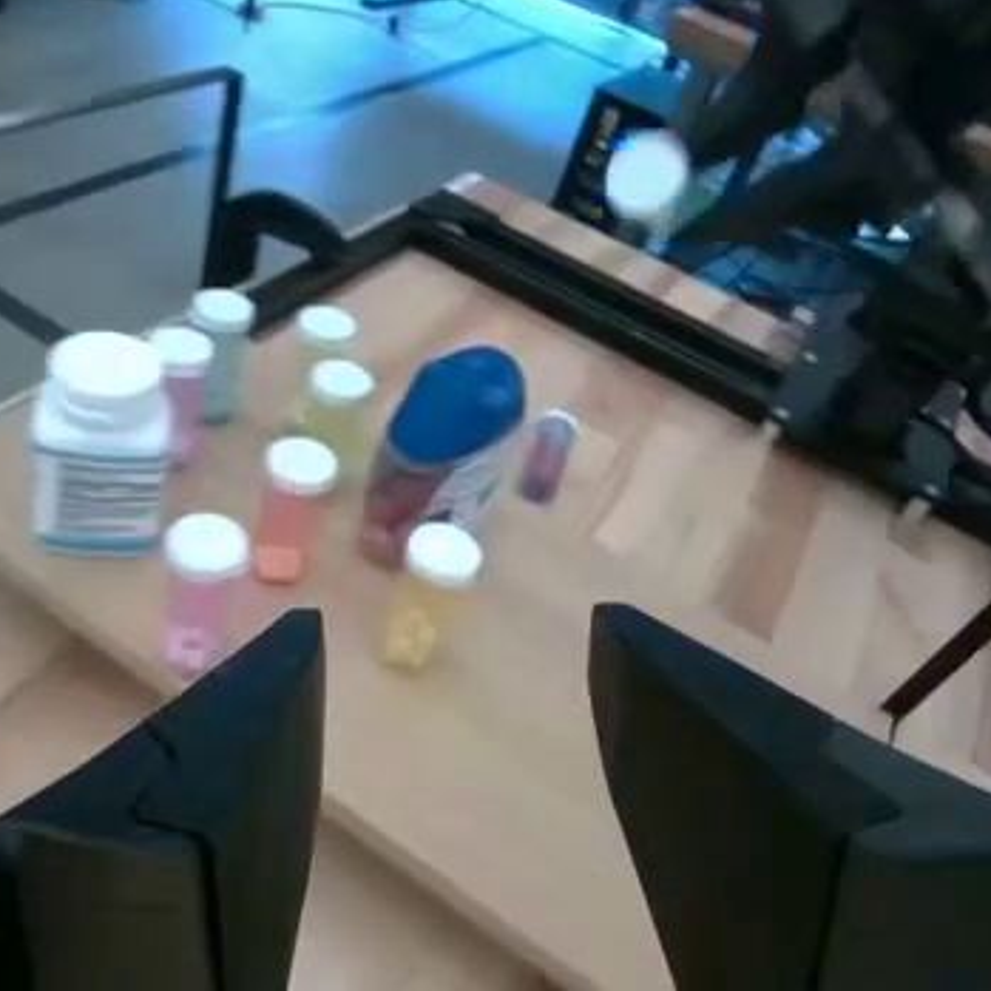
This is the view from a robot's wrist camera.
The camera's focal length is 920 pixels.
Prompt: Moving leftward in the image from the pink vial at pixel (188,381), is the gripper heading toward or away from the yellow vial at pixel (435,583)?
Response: Away from.

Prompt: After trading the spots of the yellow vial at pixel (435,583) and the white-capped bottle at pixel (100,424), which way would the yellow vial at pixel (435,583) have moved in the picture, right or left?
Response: Left.

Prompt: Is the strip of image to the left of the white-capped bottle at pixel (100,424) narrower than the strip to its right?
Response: Yes.

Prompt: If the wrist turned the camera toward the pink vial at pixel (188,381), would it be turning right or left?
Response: Left.

